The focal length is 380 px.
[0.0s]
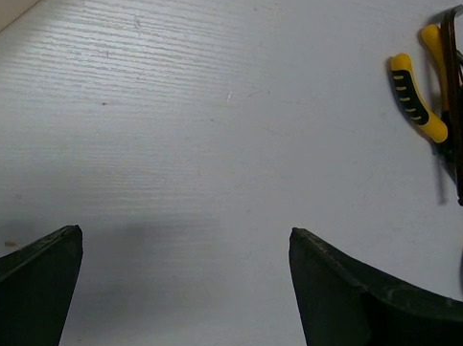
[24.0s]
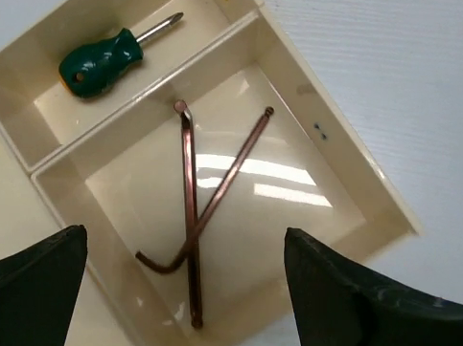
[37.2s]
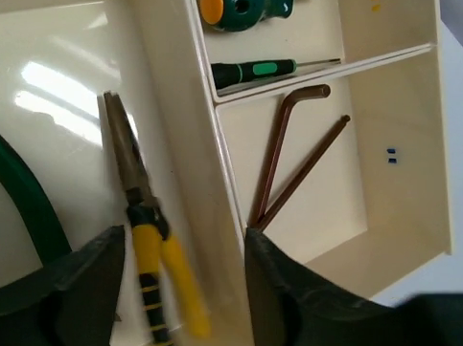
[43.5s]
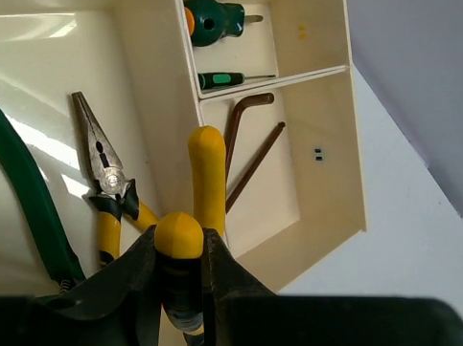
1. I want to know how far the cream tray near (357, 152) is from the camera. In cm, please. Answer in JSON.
{"value_cm": 34.4}
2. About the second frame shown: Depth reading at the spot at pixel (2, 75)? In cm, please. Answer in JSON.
{"value_cm": 23.7}
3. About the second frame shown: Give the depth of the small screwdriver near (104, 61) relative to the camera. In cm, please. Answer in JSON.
{"value_cm": 25.6}
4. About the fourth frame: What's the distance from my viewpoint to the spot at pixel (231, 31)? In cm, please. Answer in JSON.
{"value_cm": 30.0}
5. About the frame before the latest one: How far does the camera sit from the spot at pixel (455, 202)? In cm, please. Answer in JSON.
{"value_cm": 41.6}
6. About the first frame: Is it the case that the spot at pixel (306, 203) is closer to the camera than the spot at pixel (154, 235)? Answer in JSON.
{"value": false}
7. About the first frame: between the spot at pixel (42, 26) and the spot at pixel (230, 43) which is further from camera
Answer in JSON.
{"value": "spot at pixel (230, 43)"}
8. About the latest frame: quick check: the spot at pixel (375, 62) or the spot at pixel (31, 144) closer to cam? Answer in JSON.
{"value": "spot at pixel (31, 144)"}
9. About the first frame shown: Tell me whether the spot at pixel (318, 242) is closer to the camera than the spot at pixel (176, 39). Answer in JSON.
{"value": true}
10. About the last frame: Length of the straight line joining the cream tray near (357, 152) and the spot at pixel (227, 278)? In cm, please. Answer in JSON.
{"value_cm": 28.0}
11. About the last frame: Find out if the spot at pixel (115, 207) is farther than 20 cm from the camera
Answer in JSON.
{"value": true}
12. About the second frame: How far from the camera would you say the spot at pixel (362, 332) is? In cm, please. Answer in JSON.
{"value_cm": 7.8}
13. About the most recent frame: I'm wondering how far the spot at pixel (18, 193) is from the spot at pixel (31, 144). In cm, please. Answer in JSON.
{"value_cm": 3.2}
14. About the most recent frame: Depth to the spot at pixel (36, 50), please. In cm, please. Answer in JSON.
{"value_cm": 22.2}
